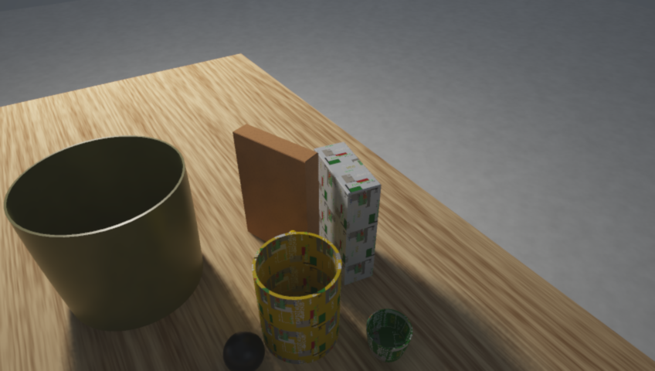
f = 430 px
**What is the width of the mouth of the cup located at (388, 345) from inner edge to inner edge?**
0.046m

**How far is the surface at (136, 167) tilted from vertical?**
2 deg

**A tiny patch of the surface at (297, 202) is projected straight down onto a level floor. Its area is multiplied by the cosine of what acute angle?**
90 deg

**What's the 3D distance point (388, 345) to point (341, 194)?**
0.172m

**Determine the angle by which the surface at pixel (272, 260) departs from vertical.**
0 deg

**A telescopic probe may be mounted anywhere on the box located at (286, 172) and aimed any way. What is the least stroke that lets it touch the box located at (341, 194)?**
0.008m

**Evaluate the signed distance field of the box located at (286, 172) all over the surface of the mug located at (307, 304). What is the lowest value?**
0.022m

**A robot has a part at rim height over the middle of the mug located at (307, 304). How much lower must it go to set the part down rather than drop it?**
0.101m

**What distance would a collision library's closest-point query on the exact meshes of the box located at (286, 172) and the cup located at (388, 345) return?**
0.123m

